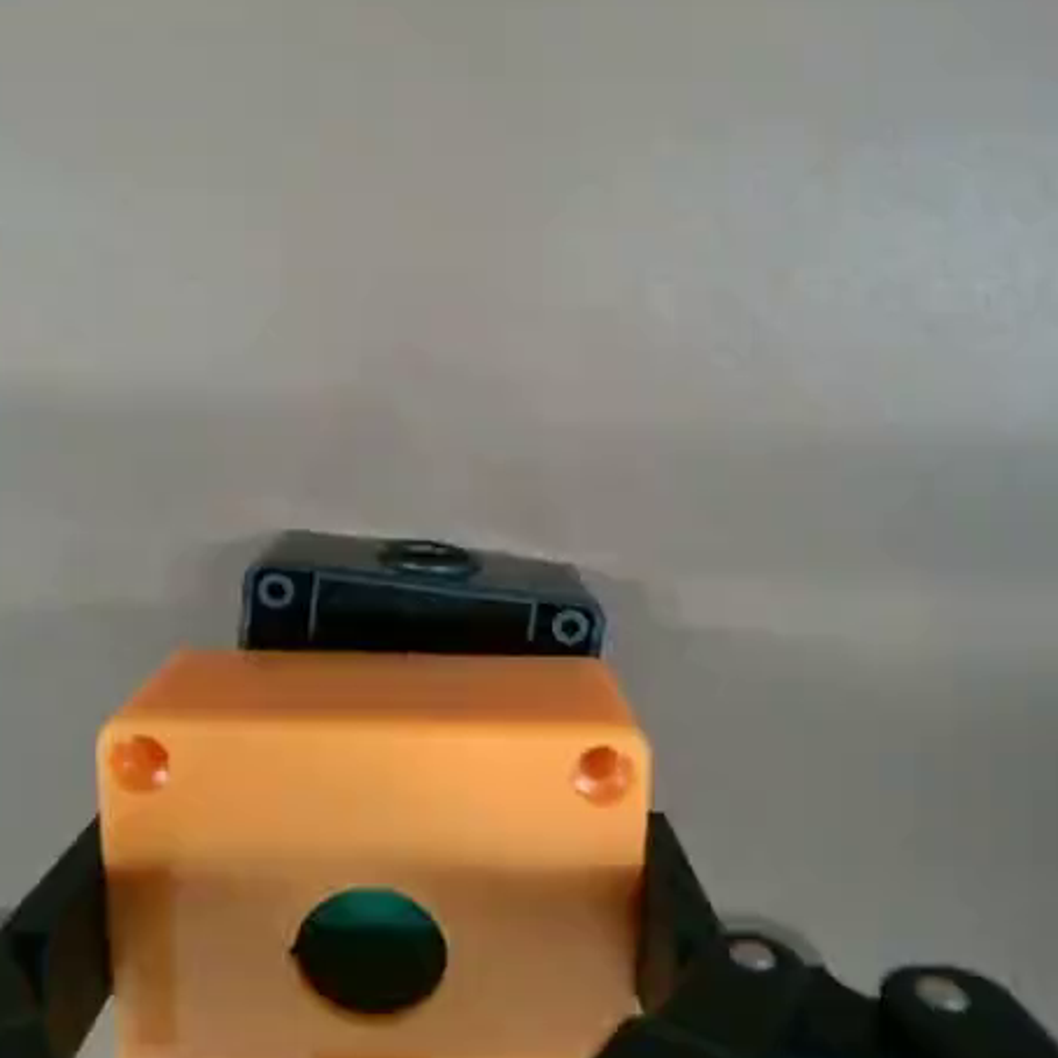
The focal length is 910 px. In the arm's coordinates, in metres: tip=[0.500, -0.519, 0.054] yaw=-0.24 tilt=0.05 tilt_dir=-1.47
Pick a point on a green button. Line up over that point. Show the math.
Green button: pixel (374, 944)
Spot straight below the gripper: (387, 835)
Error right in the picture: about -0.001 m
Error up in the picture: about -0.001 m
Picture right, in the arm's axes = (cos(yaw), sin(yaw)) = (cos(-0.24), sin(-0.24)) = (0.971, -0.238)
Picture up, in the arm's axes = (-sin(yaw), cos(yaw)) = (0.238, 0.971)
Move = error right * picture right + error up * picture up = -0.001 * (0.971, -0.238) + (-0.001) * (0.238, 0.971) = (-0.001, -0.001) m
Goal = tip + move = (0.500, -0.519) + (-0.001, -0.001) = (0.499, -0.520) m
Length of the move = sqrt((-0.001)^2 + (-0.001)^2) = 0.001 m
Lined up before the move (within 0.02 m)? 0.001 < 0.02, so yes
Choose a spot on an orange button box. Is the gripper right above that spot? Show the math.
Orange button box: pixel (374, 751)
Spot straight below the gripper: (387, 835)
Error right in the picture: about 0.000 m
Error up in the picture: about 0.028 m
Picture right, in the arm's axes = (cos(yaw), sin(yaw)) = (cos(-0.24), sin(-0.24)) = (0.971, -0.238)
Picture up, in the arm's axes = (-sin(yaw), cos(yaw)) = (0.238, 0.971)
Move = error right * picture right + error up * picture up = 0.000 * (0.971, -0.238) + 0.028 * (0.238, 0.971) = (0.007, 0.027) m
Goal = tip + move = (0.500, -0.519) + (0.007, 0.027) = (0.507, -0.492) m
Length of the move = sqrt(0.007^2 + 0.027^2) = 0.028 m
Lined up (within 0.02 m)? 0.028 >= 0.02, so no
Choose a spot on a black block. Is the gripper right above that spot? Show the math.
Black block: pixel (420, 602)
Spot straight below the gripper: (387, 835)
Error right in the picture: about 0.006 m
Error up in the picture: about 0.035 m
Picture right, in the arm's axes = (cos(yaw), sin(yaw)) = (cos(-0.24), sin(-0.24)) = (0.971, -0.238)
Picture up, in the arm's axes = (-sin(yaw), cos(yaw)) = (0.238, 0.971)
Move = error right * picture right + error up * picture up = 0.006 * (0.971, -0.238) + 0.035 * (0.238, 0.971) = (0.014, 0.033) m
Goal = tip + move = (0.500, -0.519) + (0.014, 0.033) = (0.514, -0.486) m
Length of the move = sqrt(0.014^2 + 0.033^2) = 0.036 m
Lined up (within 0.02 m)? 0.036 >= 0.02, so no
